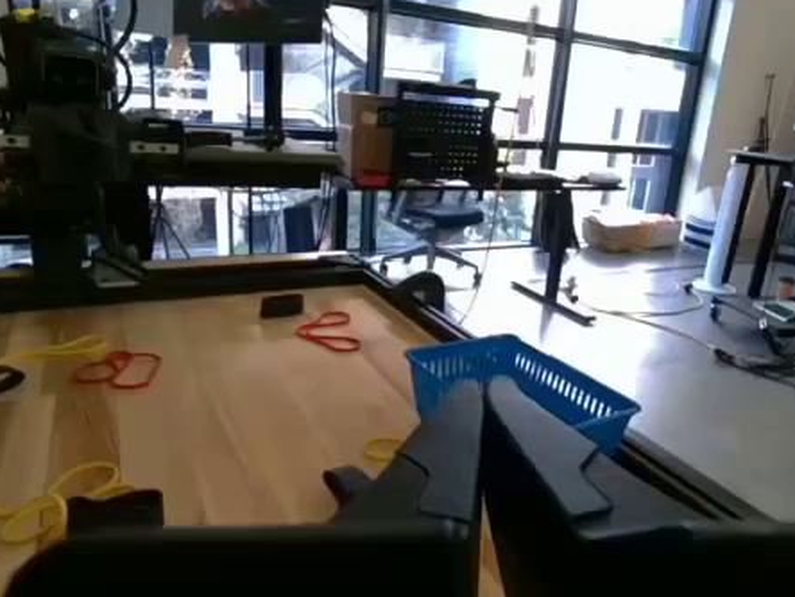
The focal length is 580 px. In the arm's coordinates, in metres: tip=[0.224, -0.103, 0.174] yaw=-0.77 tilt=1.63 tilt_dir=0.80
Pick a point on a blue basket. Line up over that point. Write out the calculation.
Blue basket: at (478, 366)
Spot straight below the gripper: below the image
Gap right in the image ≈ 0.044 m
Gap up in the image ≈ 0.363 m
Image right, in the arm's axes = (cos(yaw), sin(yaw)) = (cos(-0.77), sin(-0.77)) = (0.718, -0.696)
Image up, in the arm's axes = (-sin(yaw), cos(yaw)) = (0.696, 0.718)
Move = gap right · image right + gap up · image up = 0.044 · (0.718, -0.696) + 0.363 · (0.696, 0.718) = (0.284, 0.230) m
Target = tip + move = (0.224, -0.103) + (0.284, 0.230) = (0.508, 0.127) m
Length of the move = √(0.284² + 0.230²) = 0.365 m
Lined up already (within 0.02 m)? 0.365 ≥ 0.02, so no
